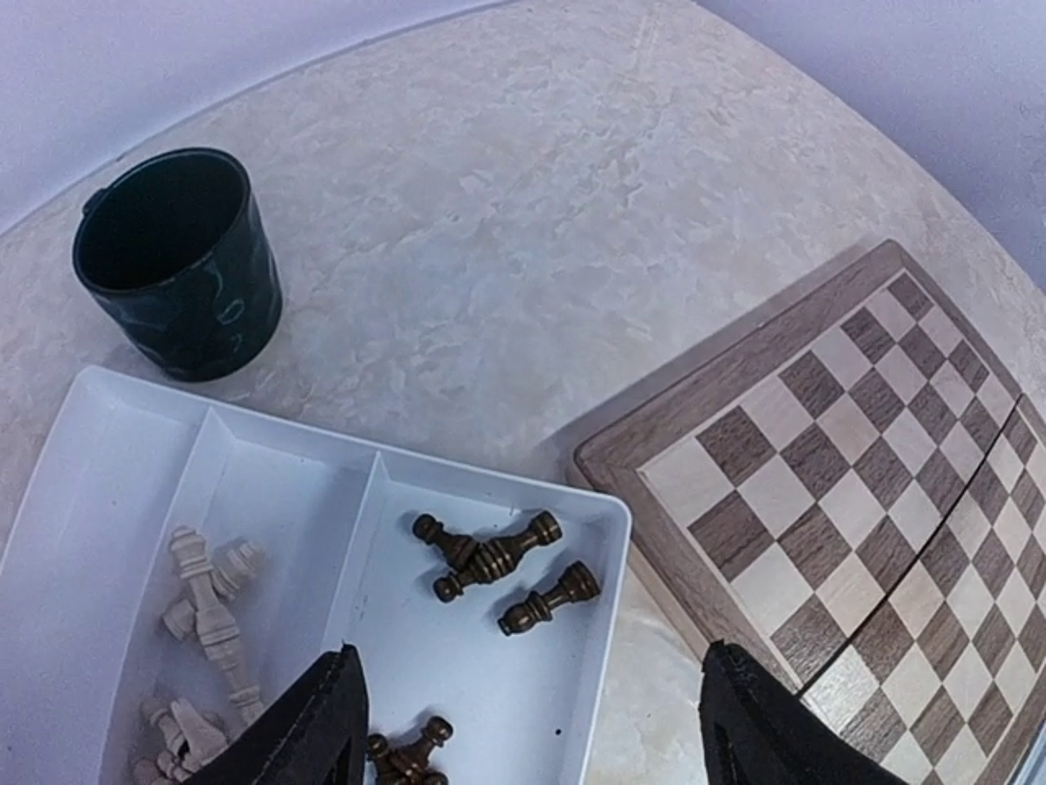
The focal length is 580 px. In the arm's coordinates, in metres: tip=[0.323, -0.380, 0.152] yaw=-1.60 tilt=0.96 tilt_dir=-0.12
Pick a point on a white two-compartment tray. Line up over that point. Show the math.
White two-compartment tray: pixel (143, 458)
Going straight down, the gripper lands at: (493, 680)
Error right in the picture ~ -0.176 m
Error up in the picture ~ 0.091 m
Picture right, in the arm's axes = (cos(yaw), sin(yaw)) = (cos(-1.60), sin(-1.60)) = (-0.029, -1.000)
Picture up, in the arm's axes = (-sin(yaw), cos(yaw)) = (1.000, -0.029)
Move = error right * picture right + error up * picture up = -0.176 * (-0.029, -1.000) + 0.091 * (1.000, -0.029) = (0.096, 0.173) m
Goal = tip + move = (0.323, -0.380) + (0.096, 0.173) = (0.419, -0.207) m
Distance to move = sqrt(0.096**2 + 0.173**2) = 0.198 m
Lined up already (within 0.02 m)? 0.198 >= 0.02, so no
